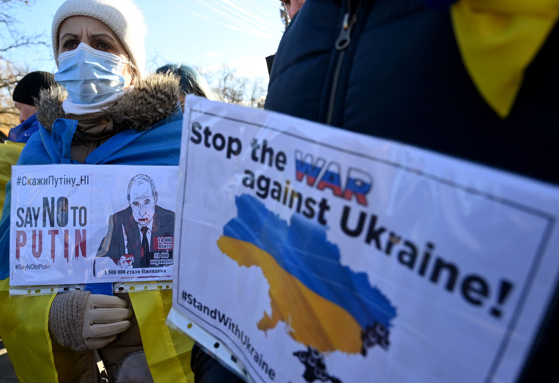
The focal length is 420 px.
[request] From the camera's point of view, is the black knit hat or the fur collar farther away? Reply in plain English.
[reply] In this photo, of the fur collar and the black knit hat, the more distant one is the black knit hat.
[request] How far should the jaws open to grab the beige knit glove at (87, 320)? Roughly is fine. Reply in plain English.
[reply] The beige knit glove at (87, 320) has a width of 10cm.
[request] What would you say the width of the plastic sheet protector at (91, 223) is? Roughly is fine. Reply in plain English.
[reply] From the image, the width of the plastic sheet protector at (91, 223) is estimated at 28cm.
[request] how wide would u say the blue surgical face mask is
Roughly is fine. Reply in plain English.
[reply] The physical width of the blue surgical face mask comes out to 14cm.
[request] How far would I have to move to get from the blue surgical face mask at (90, 74) to the black knit hat at (32, 87) in a straight line? Roughly is fine. Reply in plain English.
[reply] The Euclidean distance from the blue surgical face mask at (90, 74) to the black knit hat at (32, 87) measures 114cm.
[request] Quick one: the blue surgical face mask or the beige knit glove at (87, 320), which is farther out from the camera? Reply in plain English.
[reply] Of the beige knit glove at (87, 320) and the blue surgical face mask, the one with the larger depth is the blue surgical face mask.
